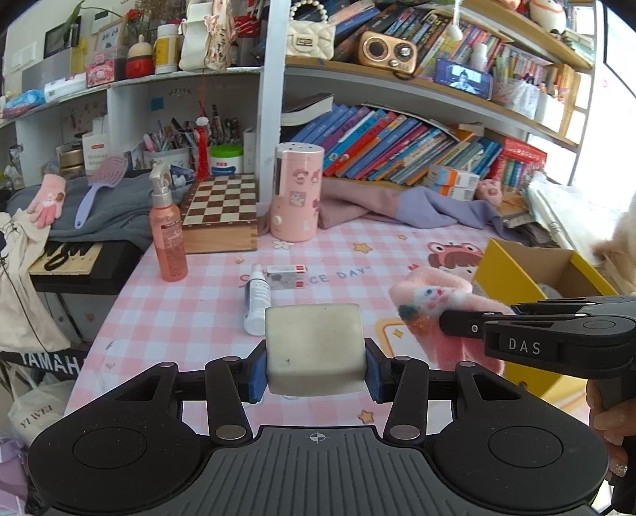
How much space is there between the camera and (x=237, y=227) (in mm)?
448

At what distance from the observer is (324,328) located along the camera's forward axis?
5.33 inches

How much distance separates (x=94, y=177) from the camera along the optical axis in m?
0.484

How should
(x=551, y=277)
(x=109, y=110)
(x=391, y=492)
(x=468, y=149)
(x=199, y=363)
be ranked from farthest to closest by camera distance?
1. (x=468, y=149)
2. (x=109, y=110)
3. (x=551, y=277)
4. (x=199, y=363)
5. (x=391, y=492)

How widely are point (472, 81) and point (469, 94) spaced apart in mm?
37

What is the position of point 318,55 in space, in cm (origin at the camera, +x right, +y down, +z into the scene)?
(-0.1, -44.5, 48.4)

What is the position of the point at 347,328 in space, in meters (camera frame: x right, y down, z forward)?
(0.013, 0.025, 0.136)

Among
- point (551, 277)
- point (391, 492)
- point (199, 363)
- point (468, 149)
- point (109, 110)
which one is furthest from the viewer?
point (468, 149)

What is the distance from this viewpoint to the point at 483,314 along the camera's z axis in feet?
0.559

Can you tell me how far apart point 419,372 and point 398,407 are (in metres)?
0.023

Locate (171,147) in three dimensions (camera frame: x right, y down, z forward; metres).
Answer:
(-0.401, -0.341, 0.680)

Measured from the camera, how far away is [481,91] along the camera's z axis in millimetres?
542

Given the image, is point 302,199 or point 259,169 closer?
point 302,199

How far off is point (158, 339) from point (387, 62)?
655 millimetres

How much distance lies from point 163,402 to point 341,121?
700 mm

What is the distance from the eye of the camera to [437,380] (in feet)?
0.293

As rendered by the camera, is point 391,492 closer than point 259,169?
Yes

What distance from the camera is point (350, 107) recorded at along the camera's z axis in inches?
24.68

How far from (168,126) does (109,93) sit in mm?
218

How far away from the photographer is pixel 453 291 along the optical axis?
0.664ft

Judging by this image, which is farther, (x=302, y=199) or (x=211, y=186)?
(x=211, y=186)

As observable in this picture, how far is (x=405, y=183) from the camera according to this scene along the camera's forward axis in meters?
0.746

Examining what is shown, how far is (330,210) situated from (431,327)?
0.410 m
